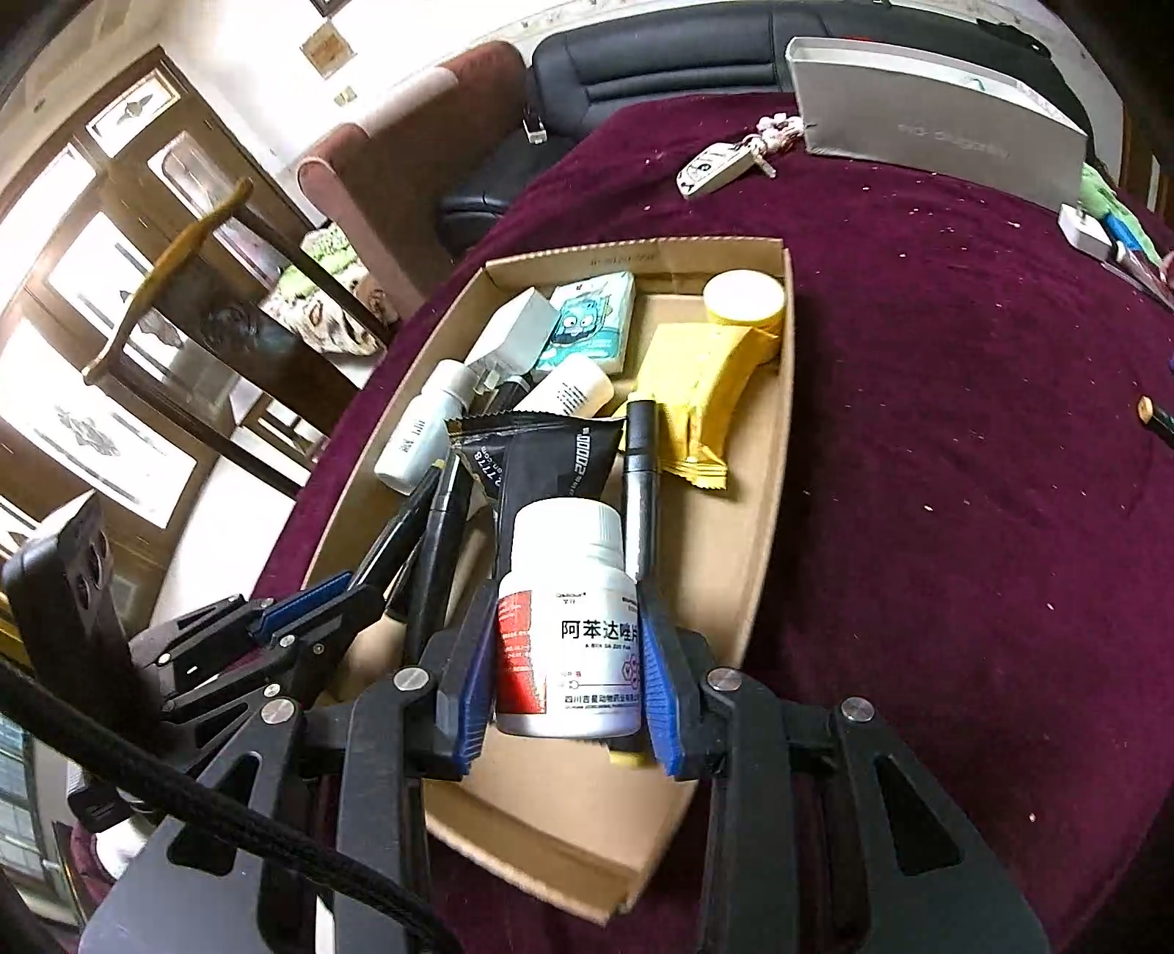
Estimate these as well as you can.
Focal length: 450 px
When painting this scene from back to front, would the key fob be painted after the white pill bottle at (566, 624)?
No.
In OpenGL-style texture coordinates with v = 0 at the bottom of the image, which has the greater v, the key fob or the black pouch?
The key fob.
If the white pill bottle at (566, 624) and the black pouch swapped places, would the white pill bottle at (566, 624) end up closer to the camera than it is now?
No.
